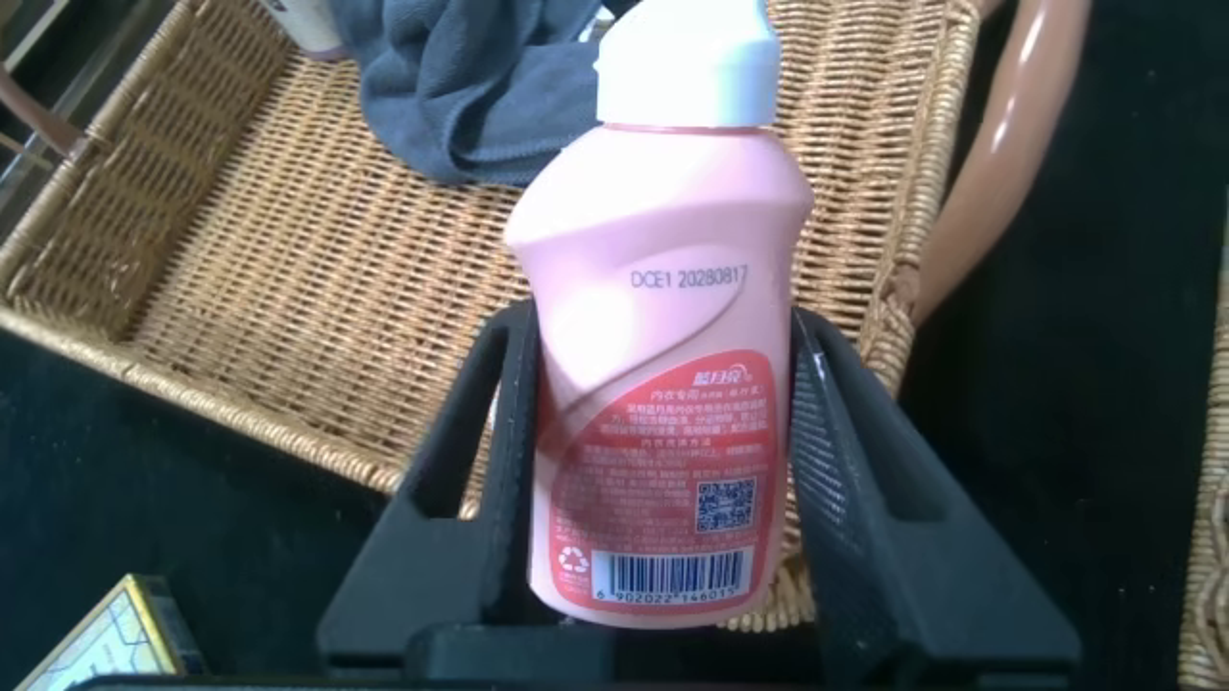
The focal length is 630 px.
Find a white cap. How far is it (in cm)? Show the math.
Position in the image: (688, 68)
Edges: (598, 64), (778, 64)
Size in the image = 778 - 598 = 180 px
Real size ~ 2.8 cm
Depth = focal length * real size / size in the image = 630 * 2.8 / 180 = 9.8 cm
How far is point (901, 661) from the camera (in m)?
0.068
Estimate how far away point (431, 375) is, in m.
0.278
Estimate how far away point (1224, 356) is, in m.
0.194
